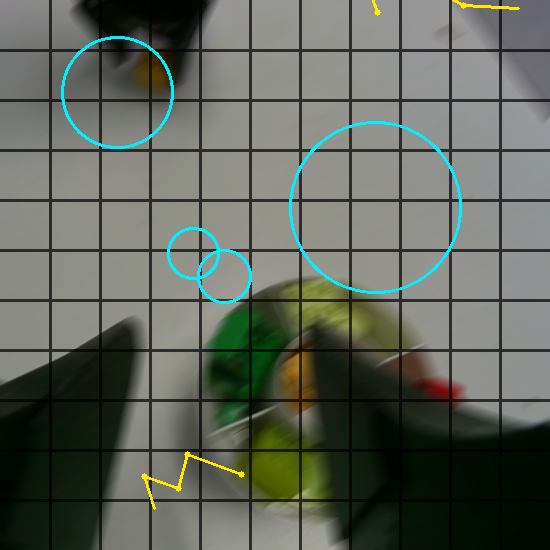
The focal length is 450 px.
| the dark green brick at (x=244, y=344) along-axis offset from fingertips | 59 millimetres |
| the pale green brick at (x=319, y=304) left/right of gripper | right |
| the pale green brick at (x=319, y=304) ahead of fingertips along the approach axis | 92 millimetres |
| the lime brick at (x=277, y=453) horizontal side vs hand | right |
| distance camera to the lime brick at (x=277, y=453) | 256 millimetres |
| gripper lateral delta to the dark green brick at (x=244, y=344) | right: 8 millimetres |
